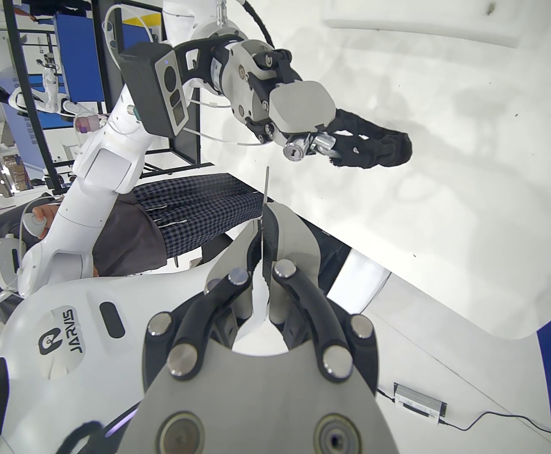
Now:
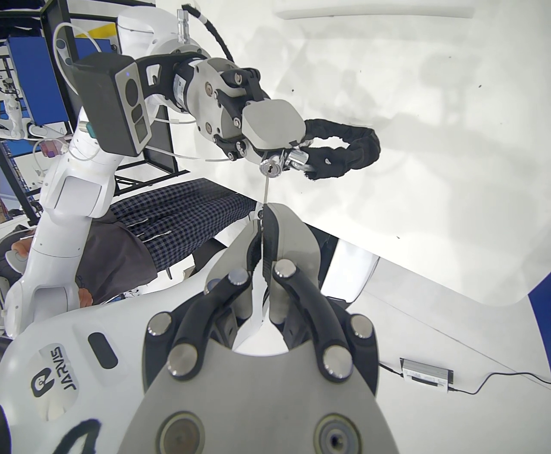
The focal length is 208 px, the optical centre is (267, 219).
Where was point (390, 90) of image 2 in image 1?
[425, 107]
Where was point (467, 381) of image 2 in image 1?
[460, 416]
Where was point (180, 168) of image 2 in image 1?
[203, 160]
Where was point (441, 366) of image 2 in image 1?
[435, 398]
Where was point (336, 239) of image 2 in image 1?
[348, 249]
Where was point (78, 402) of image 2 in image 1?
[82, 365]
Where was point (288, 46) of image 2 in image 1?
[329, 54]
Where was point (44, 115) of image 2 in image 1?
[79, 92]
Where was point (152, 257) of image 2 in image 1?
[165, 243]
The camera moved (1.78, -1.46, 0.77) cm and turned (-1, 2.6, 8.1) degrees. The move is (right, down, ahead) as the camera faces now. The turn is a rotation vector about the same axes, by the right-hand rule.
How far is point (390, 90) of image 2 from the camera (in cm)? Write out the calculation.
In image 1: (425, 107)
Lens distortion: too large to triangulate
Depth by eye ≈ 32.8 cm
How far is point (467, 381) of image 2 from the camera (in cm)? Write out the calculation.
In image 1: (460, 416)
Lens distortion: too large to triangulate
Depth by eye ≈ 107.7 cm
